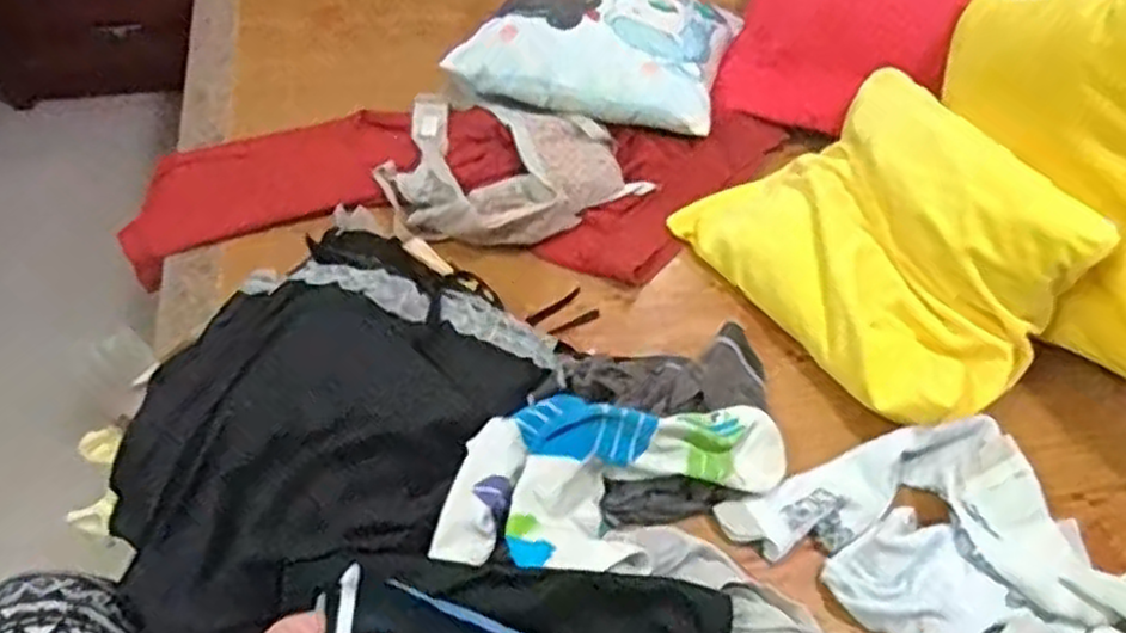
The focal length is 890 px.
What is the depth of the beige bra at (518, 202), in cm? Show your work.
Opposite edges: (416, 148), (656, 185)
Physical size ~ 26.4 cm
Size in pixels = sqrt((656 - 416)**2 + (185 - 148)**2) = 243 px
Distance = focal length * physical size / size in pixels = 890 * 26.4 / 243 = 96.7 cm
